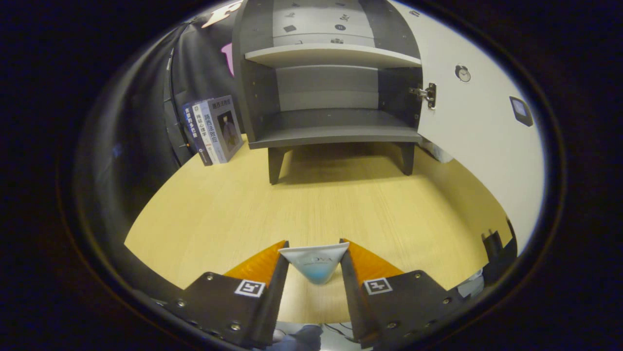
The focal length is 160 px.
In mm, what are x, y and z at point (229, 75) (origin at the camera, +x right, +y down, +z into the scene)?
(-358, -506, 438)

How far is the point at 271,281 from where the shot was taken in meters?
0.077

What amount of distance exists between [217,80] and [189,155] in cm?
46.3

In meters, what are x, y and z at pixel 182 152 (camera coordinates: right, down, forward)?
(-0.702, -0.175, 0.606)

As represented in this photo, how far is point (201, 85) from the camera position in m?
0.433

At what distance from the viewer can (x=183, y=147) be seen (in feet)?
1.961

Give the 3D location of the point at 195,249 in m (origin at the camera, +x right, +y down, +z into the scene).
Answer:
(-0.199, 0.128, 0.184)

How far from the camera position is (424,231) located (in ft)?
0.637

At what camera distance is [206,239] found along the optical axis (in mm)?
202

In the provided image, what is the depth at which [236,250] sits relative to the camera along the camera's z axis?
18.9 centimetres

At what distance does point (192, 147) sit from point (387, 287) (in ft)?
3.005

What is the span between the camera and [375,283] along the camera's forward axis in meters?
0.065

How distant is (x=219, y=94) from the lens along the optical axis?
489 mm

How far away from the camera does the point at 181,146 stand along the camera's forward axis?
58.7 centimetres
